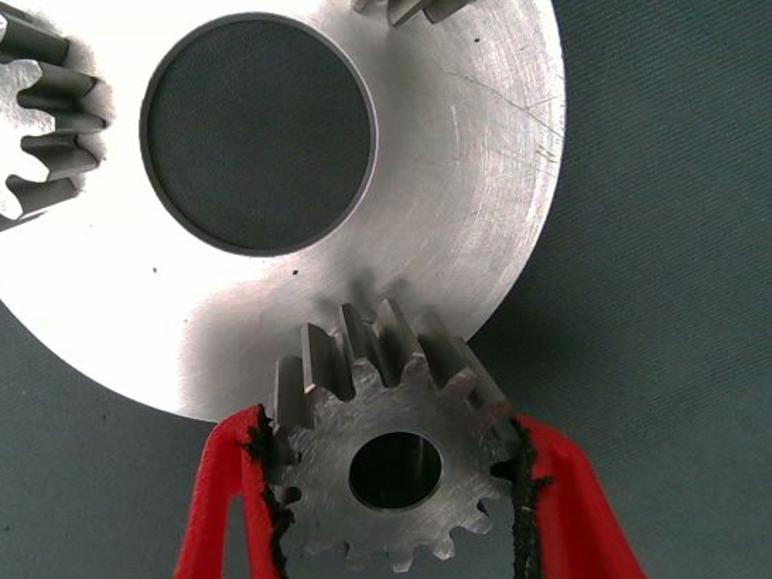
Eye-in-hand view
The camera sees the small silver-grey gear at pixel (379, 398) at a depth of 8 centimetres.
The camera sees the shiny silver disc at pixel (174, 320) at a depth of 13 centimetres.
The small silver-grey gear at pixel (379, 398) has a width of 4 centimetres.
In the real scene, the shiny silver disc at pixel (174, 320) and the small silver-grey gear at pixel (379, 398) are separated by 6 centimetres, point to point.
